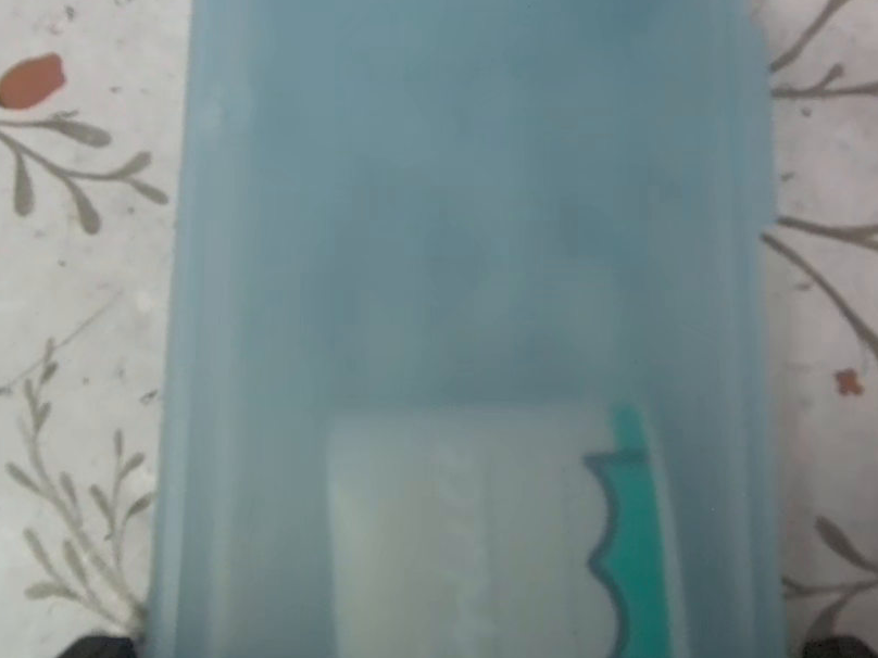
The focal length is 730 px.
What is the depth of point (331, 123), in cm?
11.5
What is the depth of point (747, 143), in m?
0.11
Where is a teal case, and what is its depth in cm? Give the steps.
Location: (477, 197)
Endpoints: (174, 281), (757, 281)
Apparent size = 757 − 174 = 583 px
True size ≈ 8.8 cm
Distance from the camera = focal length × true size ÷ apparent size = 730 × 8.8 ÷ 583 = 11.0 cm
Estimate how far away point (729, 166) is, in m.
0.11
